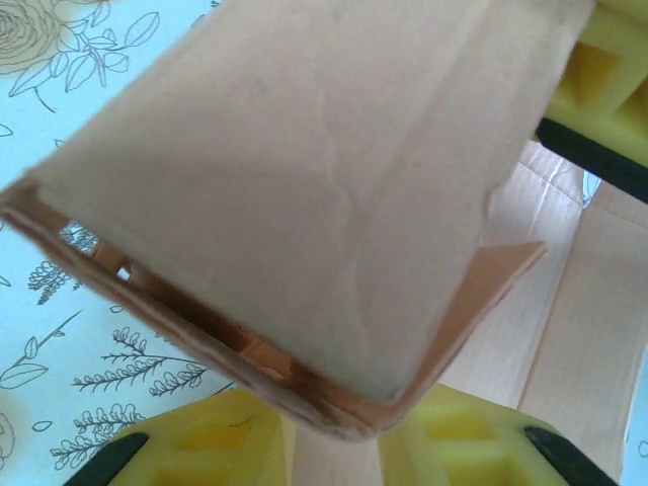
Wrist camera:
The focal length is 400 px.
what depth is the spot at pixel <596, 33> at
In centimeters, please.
5.3

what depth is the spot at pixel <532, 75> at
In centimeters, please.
4.6

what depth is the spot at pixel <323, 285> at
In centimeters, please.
3.5

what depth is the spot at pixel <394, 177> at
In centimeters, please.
3.9

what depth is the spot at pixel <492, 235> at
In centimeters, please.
17.2

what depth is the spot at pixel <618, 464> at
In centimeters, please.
15.7

